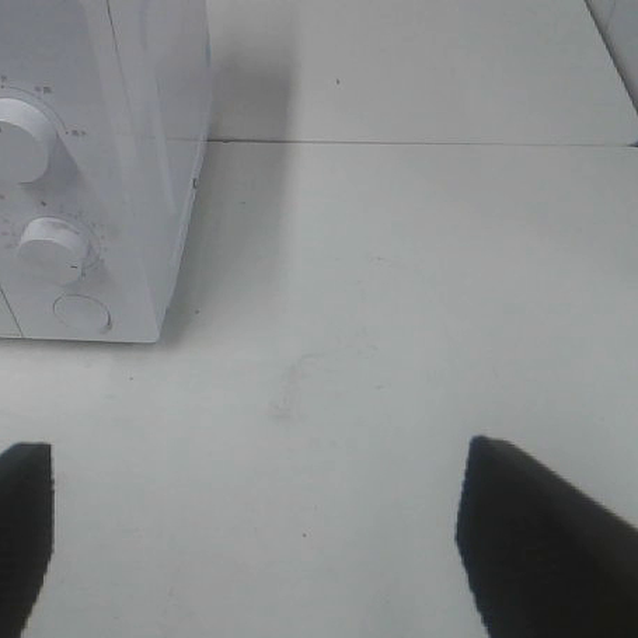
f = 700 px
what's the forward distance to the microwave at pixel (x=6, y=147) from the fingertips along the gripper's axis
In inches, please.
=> Approximately 9.2 in
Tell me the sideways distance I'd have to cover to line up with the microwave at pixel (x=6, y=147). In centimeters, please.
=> 11.2 cm to the left
